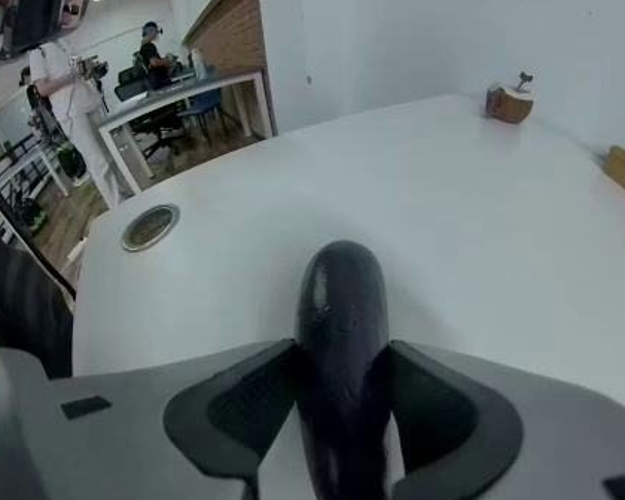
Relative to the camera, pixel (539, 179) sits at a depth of 19.7 centimeters.
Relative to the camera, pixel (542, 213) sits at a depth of 16.1 centimeters.
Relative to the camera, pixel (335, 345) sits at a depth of 9.9 centimeters.
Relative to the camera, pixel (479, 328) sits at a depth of 11.0 centimeters.
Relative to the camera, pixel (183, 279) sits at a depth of 16.0 centimeters.
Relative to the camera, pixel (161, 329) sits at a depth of 13.5 centimeters.
